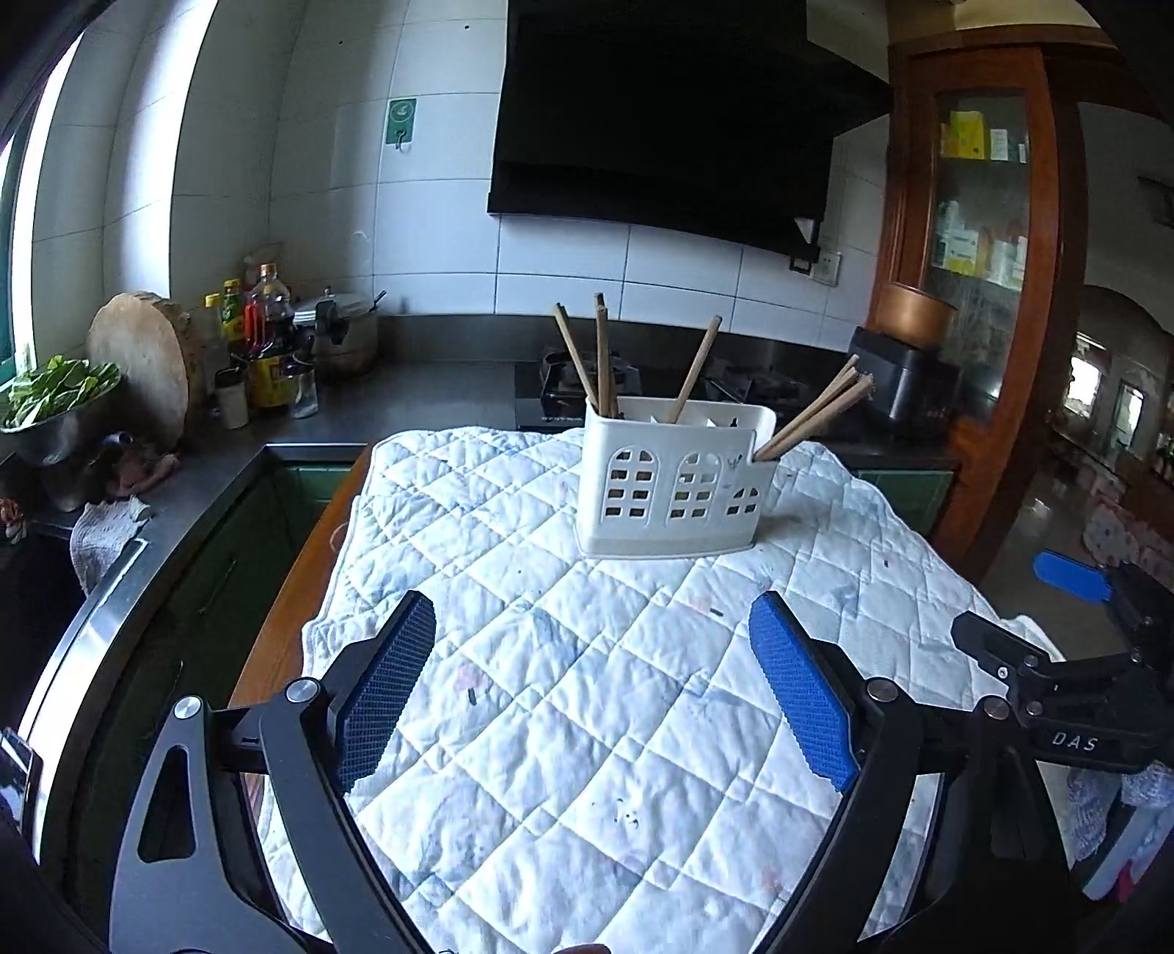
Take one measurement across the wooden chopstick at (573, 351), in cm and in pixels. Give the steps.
Physical span ≈ 10.2 cm
Edge pixels: (556, 304), (596, 413)
Span in the image = sqrt((596 - 556)^2 + (413 - 304)^2) = 116 px
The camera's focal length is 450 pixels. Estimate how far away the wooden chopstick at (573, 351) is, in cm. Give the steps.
Depth = focal length * physical span / span in the image = 450 * 10.2 / 116 = 39.6 cm
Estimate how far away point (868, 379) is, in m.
0.34
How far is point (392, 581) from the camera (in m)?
0.37
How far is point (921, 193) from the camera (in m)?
0.91
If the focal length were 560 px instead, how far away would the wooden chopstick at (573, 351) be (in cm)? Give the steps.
Depth = focal length * physical span / span in the image = 560 * 10.2 / 116 = 49.2 cm
